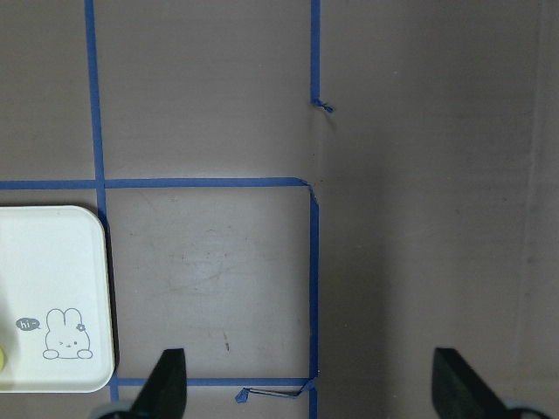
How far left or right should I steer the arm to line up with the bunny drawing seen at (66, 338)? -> Just about 26.9 cm to the left.
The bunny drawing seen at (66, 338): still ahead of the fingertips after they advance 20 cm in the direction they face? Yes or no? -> yes
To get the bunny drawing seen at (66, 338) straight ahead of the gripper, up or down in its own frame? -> Shift down.
